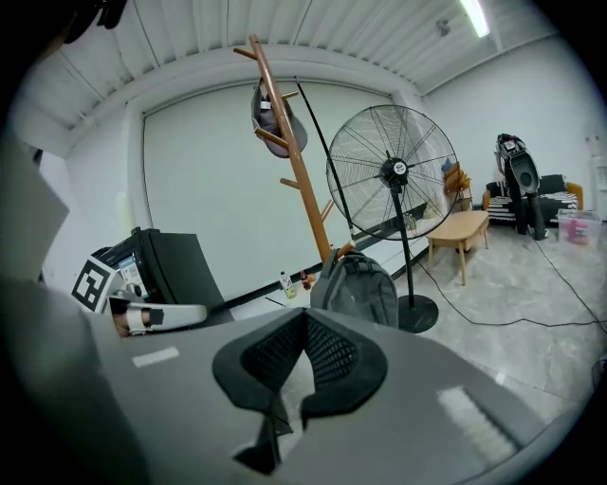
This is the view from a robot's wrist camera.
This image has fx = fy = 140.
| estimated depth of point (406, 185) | 0.70 m |
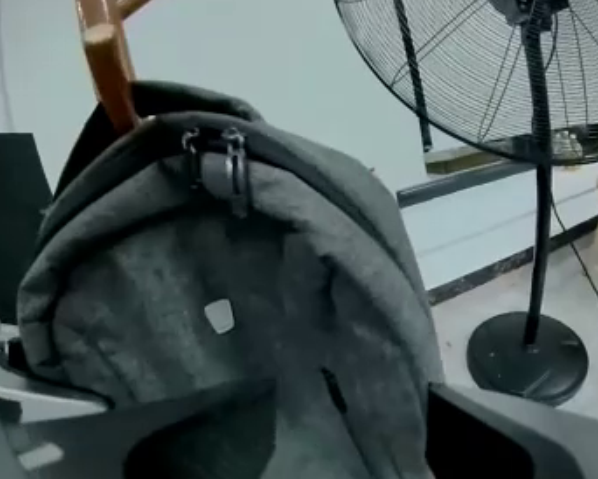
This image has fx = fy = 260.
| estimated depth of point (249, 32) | 0.89 m |
